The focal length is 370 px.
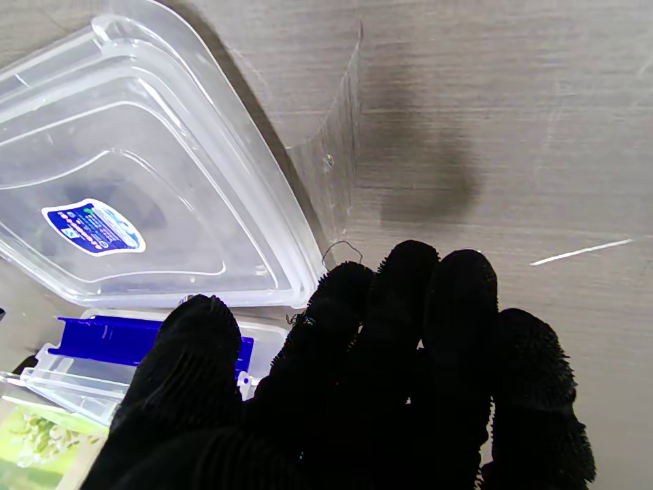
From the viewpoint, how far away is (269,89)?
12.4 cm

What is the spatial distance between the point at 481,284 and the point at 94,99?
0.500ft

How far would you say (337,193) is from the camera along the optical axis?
0.15 meters

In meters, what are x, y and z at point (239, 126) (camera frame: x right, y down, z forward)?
(-0.032, -0.043, 0.137)

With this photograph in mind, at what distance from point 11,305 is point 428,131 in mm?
415

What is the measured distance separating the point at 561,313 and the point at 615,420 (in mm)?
143

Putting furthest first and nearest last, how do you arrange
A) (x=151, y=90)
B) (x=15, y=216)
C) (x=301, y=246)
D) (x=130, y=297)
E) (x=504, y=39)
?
(x=130, y=297) > (x=15, y=216) > (x=301, y=246) > (x=151, y=90) > (x=504, y=39)

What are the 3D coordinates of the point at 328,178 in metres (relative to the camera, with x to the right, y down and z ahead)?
(0.001, -0.026, 0.147)

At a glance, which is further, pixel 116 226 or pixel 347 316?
pixel 116 226

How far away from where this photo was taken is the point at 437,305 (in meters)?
0.11

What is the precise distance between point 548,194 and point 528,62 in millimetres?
49

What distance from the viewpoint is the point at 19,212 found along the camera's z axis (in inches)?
8.45

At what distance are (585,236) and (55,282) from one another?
334 millimetres

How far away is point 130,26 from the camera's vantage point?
0.384 feet

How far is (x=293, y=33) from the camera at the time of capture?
0.11m

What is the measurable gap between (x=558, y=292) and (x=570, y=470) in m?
0.10

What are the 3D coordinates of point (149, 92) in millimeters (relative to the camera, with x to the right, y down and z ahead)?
(-64, -55, 134)

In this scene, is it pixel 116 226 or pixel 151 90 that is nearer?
pixel 151 90

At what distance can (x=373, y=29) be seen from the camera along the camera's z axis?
104 millimetres

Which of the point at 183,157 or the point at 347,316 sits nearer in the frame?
the point at 347,316

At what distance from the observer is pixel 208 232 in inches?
7.44

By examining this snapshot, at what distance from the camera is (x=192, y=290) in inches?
9.50

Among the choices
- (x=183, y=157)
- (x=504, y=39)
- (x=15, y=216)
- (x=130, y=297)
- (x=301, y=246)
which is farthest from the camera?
(x=130, y=297)
